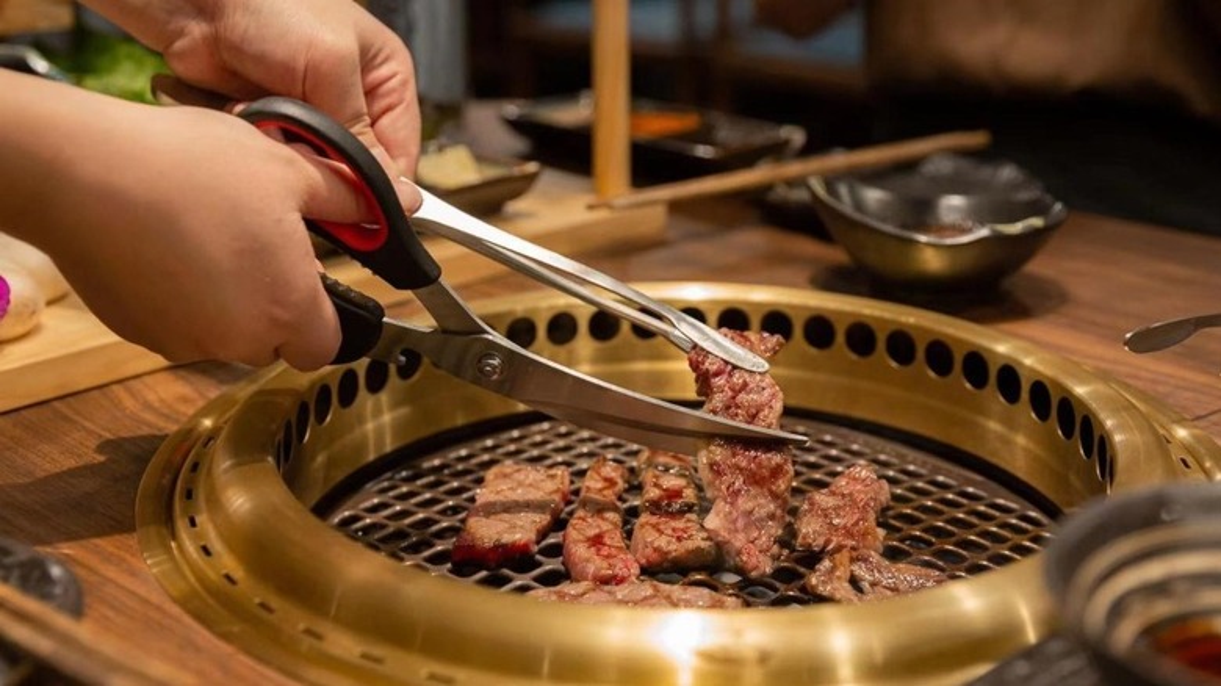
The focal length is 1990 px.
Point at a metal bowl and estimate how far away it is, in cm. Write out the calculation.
Position in the image: (938, 221)
Edges: (819, 215), (1060, 221)
Apparent size = sqrt((1060 - 819)**2 + (221 - 215)**2) = 241 px
Physical size ~ 11.4 cm
Distance = focal length * physical size / apparent size = 1990 * 11.4 / 241 = 94.1 cm
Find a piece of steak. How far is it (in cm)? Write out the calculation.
Position in the image: (744, 464)
Edges: (734, 332), (753, 574)
Apparent size = sqrt((753 - 734)**2 + (574 - 332)**2) = 243 px
Physical size ~ 8.8 cm
Distance = focal length * physical size / apparent size = 1990 * 8.8 / 243 = 72.1 cm
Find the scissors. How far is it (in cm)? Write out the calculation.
Position in the image: (465, 328)
Edges: (244, 116), (803, 440)
Apparent size = sqrt((803 - 244)**2 + (440 - 116)**2) = 646 px
Physical size ~ 23.5 cm
Distance = focal length * physical size / apparent size = 1990 * 23.5 / 646 = 72.4 cm
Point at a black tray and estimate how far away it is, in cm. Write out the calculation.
Position in the image: (651, 152)
Edges: (501, 115), (799, 149)
Apparent size = sqrt((799 - 501)**2 + (149 - 115)**2) = 300 px
Physical size ~ 17.8 cm
Distance = focal length * physical size / apparent size = 1990 * 17.8 / 300 = 118.1 cm
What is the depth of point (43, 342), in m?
0.816
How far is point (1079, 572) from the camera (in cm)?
56.8
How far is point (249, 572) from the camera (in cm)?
66.1
